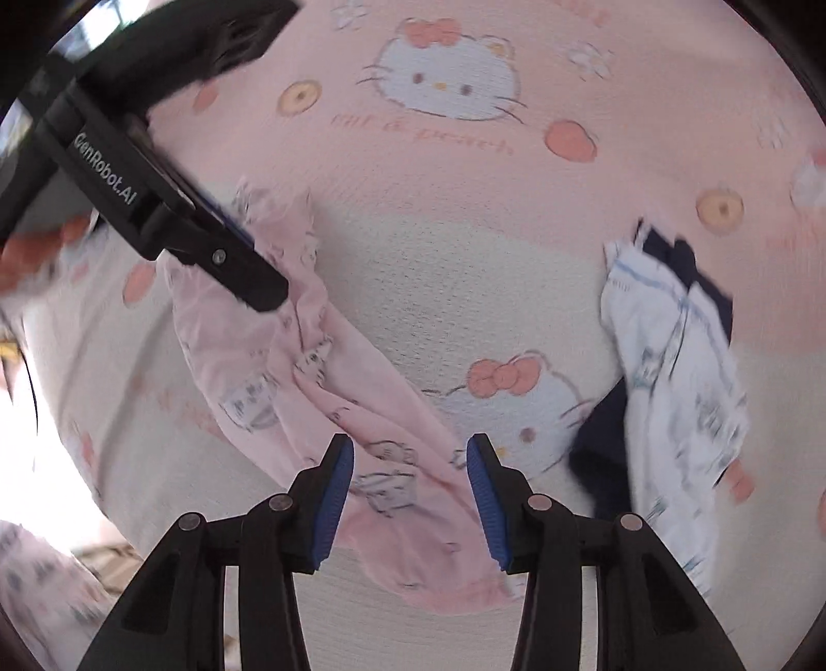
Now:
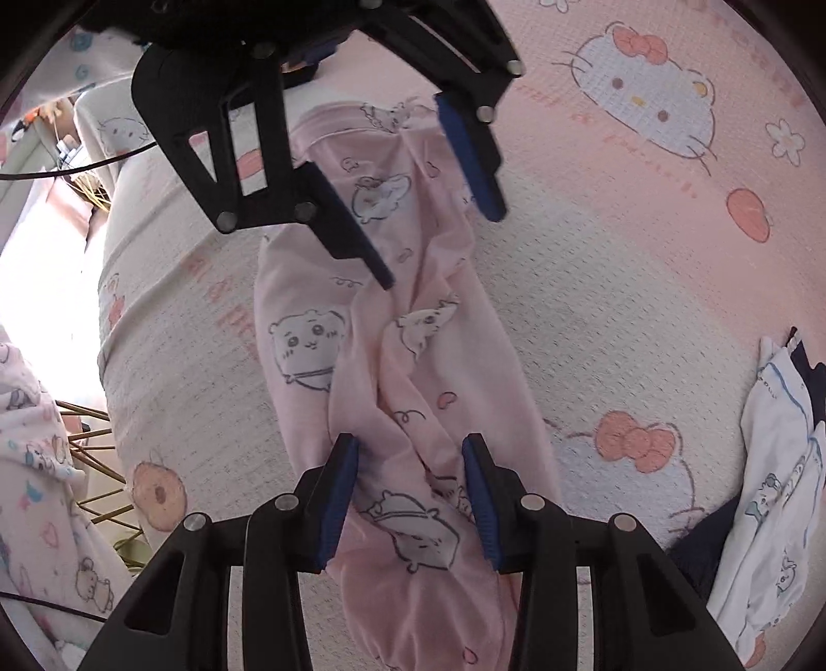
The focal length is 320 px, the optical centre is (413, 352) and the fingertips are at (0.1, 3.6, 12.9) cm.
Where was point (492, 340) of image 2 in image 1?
[367, 353]
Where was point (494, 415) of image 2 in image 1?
[386, 400]
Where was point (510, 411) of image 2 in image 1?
[396, 394]
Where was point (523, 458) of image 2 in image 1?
[417, 421]
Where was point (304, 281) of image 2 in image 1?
[229, 363]
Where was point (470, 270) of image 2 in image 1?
[332, 311]
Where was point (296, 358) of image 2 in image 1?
[247, 414]
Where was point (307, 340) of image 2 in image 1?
[248, 399]
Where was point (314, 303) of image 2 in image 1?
[242, 374]
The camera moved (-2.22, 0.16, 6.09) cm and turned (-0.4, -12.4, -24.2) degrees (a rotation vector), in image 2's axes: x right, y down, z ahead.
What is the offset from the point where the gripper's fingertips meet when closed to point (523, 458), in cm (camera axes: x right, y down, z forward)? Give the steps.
Same point in image 1: (417, 421)
Lens distortion: too large to triangulate
Depth by eye ≈ 12.4 cm
Right of the camera ≈ 4.6 cm
Down from the camera ≈ 4.5 cm
Offset = (right, down, depth) − fingertips = (4.6, 4.5, 12.4) − (0.1, 3.6, 12.9) = (4.5, 0.9, -0.5) cm
Between the fingers? maybe
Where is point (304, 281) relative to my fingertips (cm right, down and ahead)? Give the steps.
Same point in image 1: (229, 363)
Lens distortion: too large to triangulate
Depth by eye ≈ 14.6 cm
Right of the camera ≈ -5.3 cm
Down from the camera ≈ -3.5 cm
Offset = (right, down, depth) − fingertips = (-5.3, -3.5, 14.6) − (0.1, 3.6, 12.9) = (-5.4, -7.1, 1.7) cm
Between the fingers? no
